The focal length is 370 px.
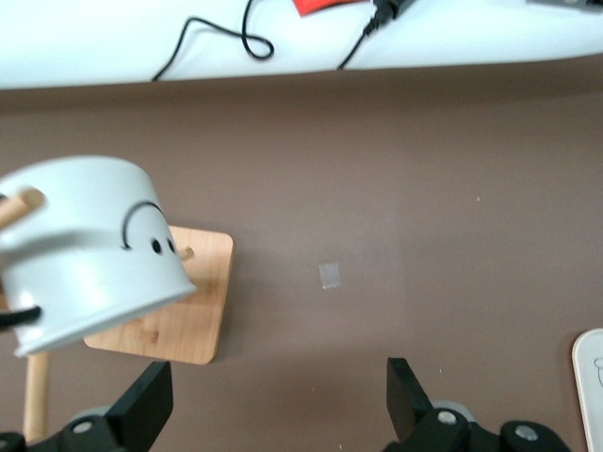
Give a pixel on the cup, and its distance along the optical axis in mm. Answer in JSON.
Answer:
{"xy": [89, 254], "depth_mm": 179}

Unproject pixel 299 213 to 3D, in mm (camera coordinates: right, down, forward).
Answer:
(-7, -22, 473)

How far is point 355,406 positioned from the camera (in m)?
0.430

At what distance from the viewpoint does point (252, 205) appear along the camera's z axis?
0.476m

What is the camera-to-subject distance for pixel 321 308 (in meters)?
0.451

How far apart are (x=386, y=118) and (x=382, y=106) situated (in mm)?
18

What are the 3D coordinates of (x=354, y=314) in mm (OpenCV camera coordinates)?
(62, 103, 449)

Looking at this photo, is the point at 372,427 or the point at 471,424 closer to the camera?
the point at 471,424

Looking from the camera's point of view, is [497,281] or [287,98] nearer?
[497,281]

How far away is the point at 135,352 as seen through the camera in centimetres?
43.6

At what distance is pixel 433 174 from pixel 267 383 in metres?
0.338

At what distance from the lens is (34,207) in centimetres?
13.6

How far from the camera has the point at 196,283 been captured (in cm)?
45.0

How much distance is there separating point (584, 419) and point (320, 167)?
43.3 centimetres

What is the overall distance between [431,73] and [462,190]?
0.169 metres

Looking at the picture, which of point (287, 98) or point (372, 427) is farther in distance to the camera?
point (287, 98)

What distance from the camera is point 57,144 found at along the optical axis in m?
0.496

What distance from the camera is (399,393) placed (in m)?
0.127
